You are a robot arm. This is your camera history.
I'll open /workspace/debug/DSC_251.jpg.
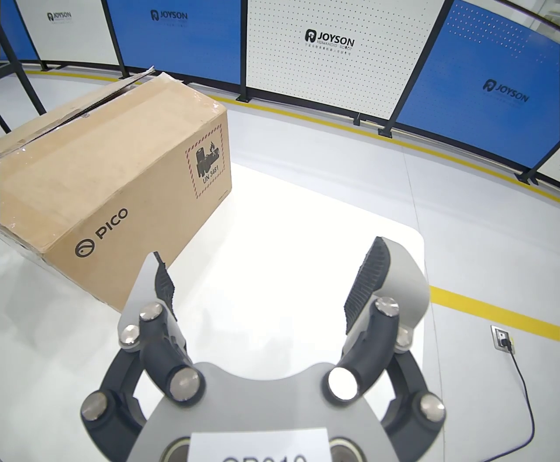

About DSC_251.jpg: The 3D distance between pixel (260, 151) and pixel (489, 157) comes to 2.3m.
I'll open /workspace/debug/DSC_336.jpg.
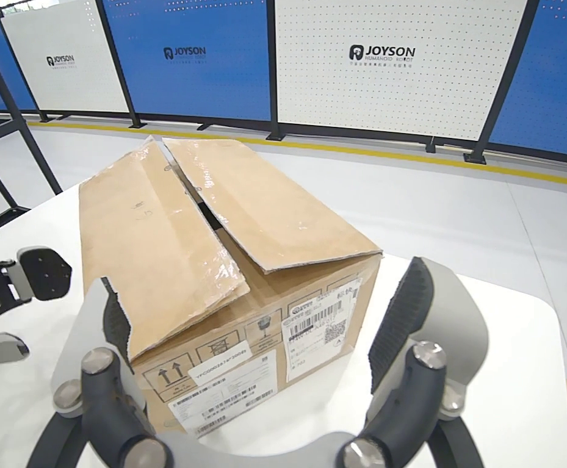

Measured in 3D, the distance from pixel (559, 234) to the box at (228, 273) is 1.8m.
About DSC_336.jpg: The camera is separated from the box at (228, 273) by 0.2m.
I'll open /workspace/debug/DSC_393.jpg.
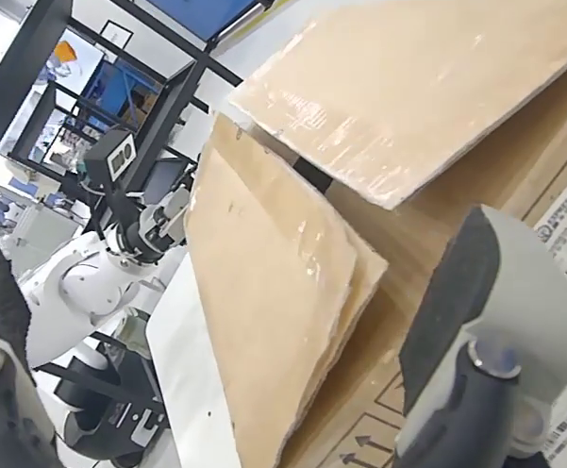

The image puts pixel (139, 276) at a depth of 0.5m.
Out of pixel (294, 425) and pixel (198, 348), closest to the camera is pixel (294, 425).
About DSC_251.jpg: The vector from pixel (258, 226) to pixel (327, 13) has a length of 2.1m.
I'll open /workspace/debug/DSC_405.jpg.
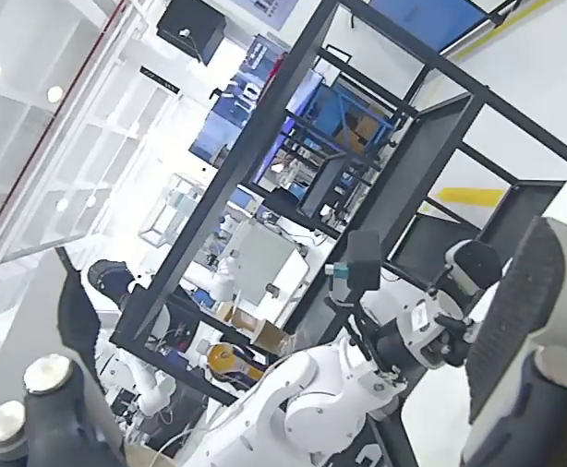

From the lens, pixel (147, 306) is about 0.8m away.
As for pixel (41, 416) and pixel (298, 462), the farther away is pixel (298, 462).
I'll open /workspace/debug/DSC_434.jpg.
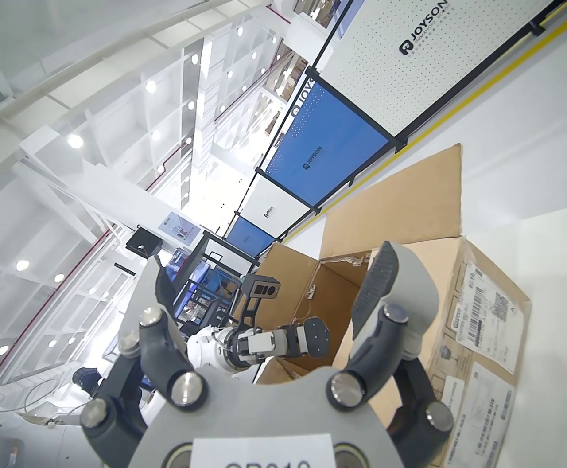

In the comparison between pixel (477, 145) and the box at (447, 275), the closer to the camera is the box at (447, 275).
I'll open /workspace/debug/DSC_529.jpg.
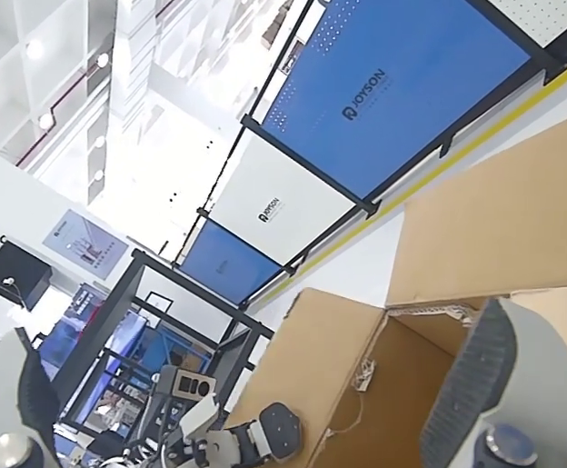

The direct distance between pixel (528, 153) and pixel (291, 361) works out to 0.3m.
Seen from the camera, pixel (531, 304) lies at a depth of 0.3m.
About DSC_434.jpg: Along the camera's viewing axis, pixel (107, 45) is 3.3m out.
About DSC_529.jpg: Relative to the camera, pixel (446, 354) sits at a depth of 0.5m.
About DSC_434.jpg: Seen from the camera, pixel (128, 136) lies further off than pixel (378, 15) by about 3.3m.
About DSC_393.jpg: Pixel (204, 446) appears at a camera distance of 0.5m.
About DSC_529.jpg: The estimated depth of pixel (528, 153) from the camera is 0.3m.
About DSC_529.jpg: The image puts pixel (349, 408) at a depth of 0.4m.
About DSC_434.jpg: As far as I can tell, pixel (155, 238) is 3.2m from the camera.
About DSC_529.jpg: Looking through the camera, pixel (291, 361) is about 0.5m away.
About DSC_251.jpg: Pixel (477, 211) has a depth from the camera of 1.4m.
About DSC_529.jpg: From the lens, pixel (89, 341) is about 0.9m away.
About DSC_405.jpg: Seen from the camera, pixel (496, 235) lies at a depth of 1.1m.
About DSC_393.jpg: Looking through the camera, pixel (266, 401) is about 0.2m away.
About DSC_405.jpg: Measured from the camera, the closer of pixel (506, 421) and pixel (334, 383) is pixel (506, 421).
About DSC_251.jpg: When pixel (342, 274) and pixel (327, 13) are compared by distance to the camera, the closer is pixel (342, 274).
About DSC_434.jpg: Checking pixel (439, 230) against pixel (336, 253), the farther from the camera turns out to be pixel (336, 253).
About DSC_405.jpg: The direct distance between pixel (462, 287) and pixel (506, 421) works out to 0.4m.
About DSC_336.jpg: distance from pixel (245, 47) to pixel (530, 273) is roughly 2.2m
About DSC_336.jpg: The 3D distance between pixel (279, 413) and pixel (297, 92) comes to 2.3m.
